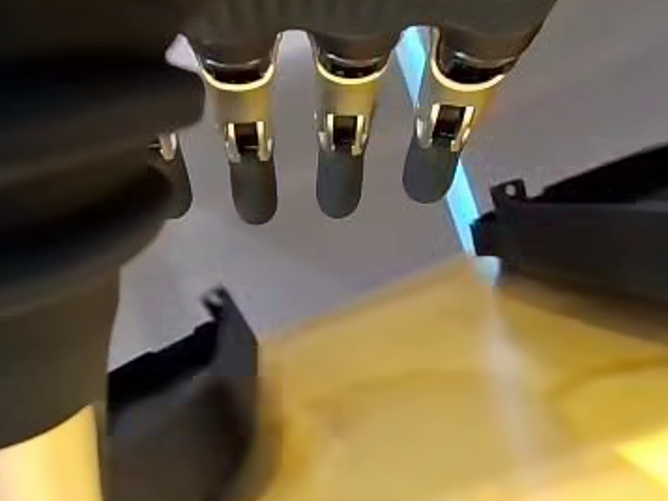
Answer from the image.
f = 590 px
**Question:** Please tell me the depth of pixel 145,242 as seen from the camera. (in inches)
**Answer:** 2.7 in

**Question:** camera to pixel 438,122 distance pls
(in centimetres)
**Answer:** 16.7 cm

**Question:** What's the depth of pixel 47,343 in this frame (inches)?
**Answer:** 2.6 in

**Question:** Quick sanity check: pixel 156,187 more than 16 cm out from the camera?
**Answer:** No

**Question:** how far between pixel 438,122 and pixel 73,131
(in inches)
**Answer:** 5.0 in

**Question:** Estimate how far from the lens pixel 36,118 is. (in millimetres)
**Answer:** 52 mm

